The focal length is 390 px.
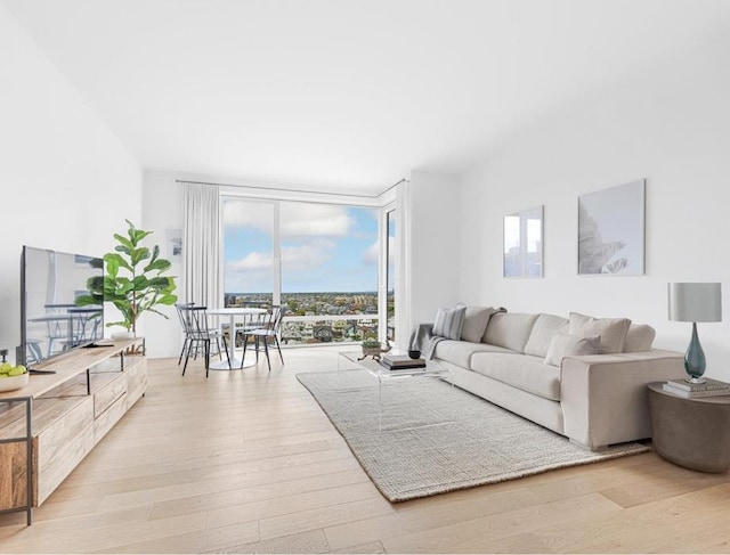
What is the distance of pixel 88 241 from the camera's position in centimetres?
380

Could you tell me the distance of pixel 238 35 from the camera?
2699 millimetres

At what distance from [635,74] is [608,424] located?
2.75 meters

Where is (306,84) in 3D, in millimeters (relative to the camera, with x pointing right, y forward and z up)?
(-504, 3342, 1655)

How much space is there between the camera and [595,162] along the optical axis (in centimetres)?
370

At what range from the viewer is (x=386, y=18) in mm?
2527

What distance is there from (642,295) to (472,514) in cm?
251

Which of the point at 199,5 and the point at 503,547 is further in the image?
the point at 199,5

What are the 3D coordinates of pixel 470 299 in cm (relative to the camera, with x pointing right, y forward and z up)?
(153, 564, -31)

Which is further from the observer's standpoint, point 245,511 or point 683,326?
point 683,326

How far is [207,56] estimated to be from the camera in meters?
2.94

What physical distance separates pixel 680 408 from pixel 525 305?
2389 mm

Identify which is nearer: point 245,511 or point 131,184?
point 245,511

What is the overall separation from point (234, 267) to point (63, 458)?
4.46 metres

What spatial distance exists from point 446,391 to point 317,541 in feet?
8.06

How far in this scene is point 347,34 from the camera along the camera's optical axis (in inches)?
106

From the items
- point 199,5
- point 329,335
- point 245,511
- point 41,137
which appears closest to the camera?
point 245,511

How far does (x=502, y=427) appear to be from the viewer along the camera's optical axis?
290 cm

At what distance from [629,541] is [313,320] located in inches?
218

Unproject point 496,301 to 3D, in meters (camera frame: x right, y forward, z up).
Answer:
(1.73, 5.11, -0.31)

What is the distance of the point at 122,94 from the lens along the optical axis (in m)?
3.51

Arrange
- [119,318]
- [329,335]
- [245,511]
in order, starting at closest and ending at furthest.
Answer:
[245,511] < [119,318] < [329,335]

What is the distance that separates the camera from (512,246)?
15.8 ft
